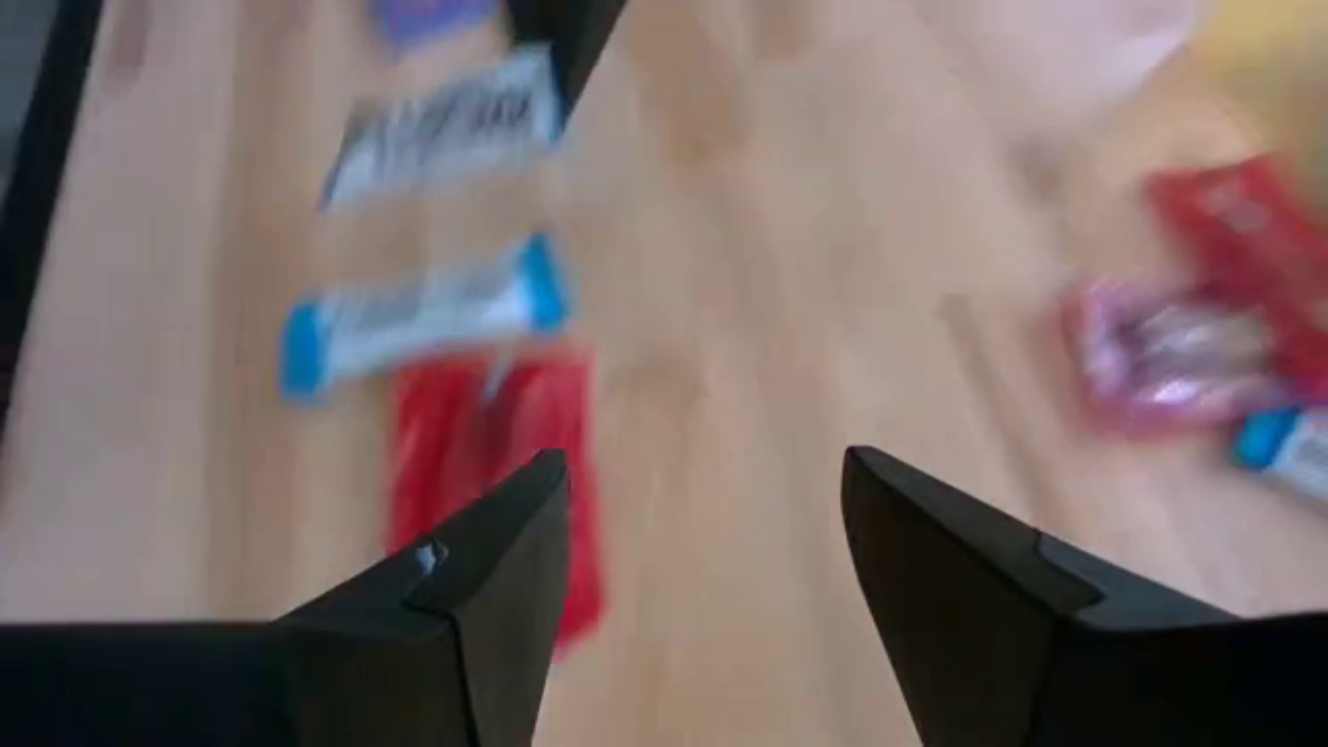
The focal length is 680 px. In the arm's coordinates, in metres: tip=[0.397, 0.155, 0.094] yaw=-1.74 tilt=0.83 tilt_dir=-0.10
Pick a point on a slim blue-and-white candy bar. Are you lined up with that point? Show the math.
Slim blue-and-white candy bar: at (362, 330)
Going straight down, the gripper lands at: (721, 587)
Gap right in the picture ~ -0.115 m
Gap up in the picture ~ 0.079 m
Picture right, in the arm's axes = (cos(yaw), sin(yaw)) = (cos(-1.74), sin(-1.74)) = (-0.168, -0.986)
Picture up, in the arm's axes = (-sin(yaw), cos(yaw)) = (0.986, -0.168)
Move = gap right * picture right + gap up * picture up = -0.115 * (-0.168, -0.986) + 0.079 * (0.986, -0.168) = (0.097, 0.100) m
Target = tip + move = (0.397, 0.155) + (0.097, 0.100) = (0.494, 0.255) m
Distance to move = sqrt(0.097**2 + 0.100**2) = 0.139 m
Lined up (within 0.02 m)? 0.139 >= 0.02, so no
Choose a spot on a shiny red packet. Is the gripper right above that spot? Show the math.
Shiny red packet: at (478, 426)
Going straight down, the gripper lands at: (721, 587)
Gap right in the picture ~ -0.074 m
Gap up in the picture ~ 0.047 m
Picture right, in the arm's axes = (cos(yaw), sin(yaw)) = (cos(-1.74), sin(-1.74)) = (-0.168, -0.986)
Picture up, in the arm's axes = (-sin(yaw), cos(yaw)) = (0.986, -0.168)
Move = gap right * picture right + gap up * picture up = -0.074 * (-0.168, -0.986) + 0.047 * (0.986, -0.168) = (0.059, 0.065) m
Target = tip + move = (0.397, 0.155) + (0.059, 0.065) = (0.456, 0.220) m
Distance to move = sqrt(0.059**2 + 0.065**2) = 0.088 m
Lined up (within 0.02 m)? 0.088 >= 0.02, so no
